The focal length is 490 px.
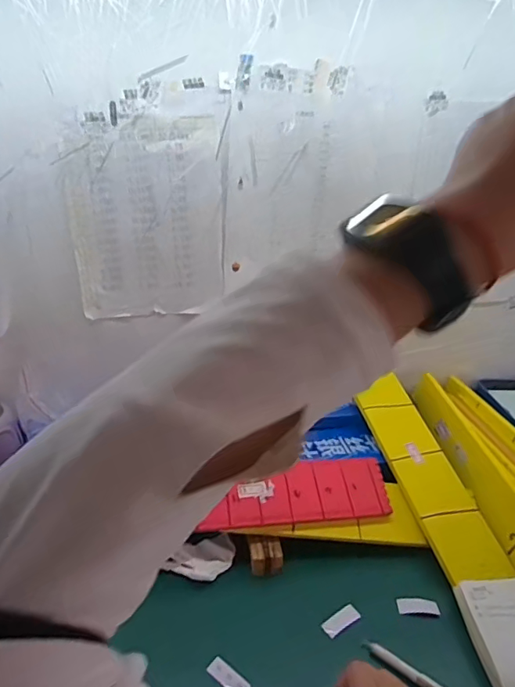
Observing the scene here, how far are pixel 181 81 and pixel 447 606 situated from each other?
2.367 ft

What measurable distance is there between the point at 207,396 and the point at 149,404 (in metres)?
0.02

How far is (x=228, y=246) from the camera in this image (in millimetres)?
717

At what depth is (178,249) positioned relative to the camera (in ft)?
2.32

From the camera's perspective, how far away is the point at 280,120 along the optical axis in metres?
0.67

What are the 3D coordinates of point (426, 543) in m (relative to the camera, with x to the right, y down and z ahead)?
(0.219, 0.260, 0.641)

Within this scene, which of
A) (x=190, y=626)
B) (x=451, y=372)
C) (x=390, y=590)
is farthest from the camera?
(x=451, y=372)

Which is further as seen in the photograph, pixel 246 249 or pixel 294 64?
pixel 246 249

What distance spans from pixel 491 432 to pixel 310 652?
421 mm

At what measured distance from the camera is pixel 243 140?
67.0cm

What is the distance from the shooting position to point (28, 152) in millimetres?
629

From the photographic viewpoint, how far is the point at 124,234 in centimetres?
68.8

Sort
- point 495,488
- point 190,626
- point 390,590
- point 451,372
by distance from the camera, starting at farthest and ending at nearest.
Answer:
point 451,372 → point 495,488 → point 390,590 → point 190,626

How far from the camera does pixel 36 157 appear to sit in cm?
63.2

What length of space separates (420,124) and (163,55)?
369 mm

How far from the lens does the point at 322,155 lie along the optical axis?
0.70 meters

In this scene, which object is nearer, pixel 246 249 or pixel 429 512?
pixel 429 512

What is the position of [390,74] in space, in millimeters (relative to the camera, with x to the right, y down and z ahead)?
(178, -362, 665)

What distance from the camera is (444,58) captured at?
655 mm

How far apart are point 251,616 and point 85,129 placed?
0.64m

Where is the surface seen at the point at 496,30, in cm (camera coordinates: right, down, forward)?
(25.0, -32.7, 52.0)

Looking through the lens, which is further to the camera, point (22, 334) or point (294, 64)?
point (22, 334)

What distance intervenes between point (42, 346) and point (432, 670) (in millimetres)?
637
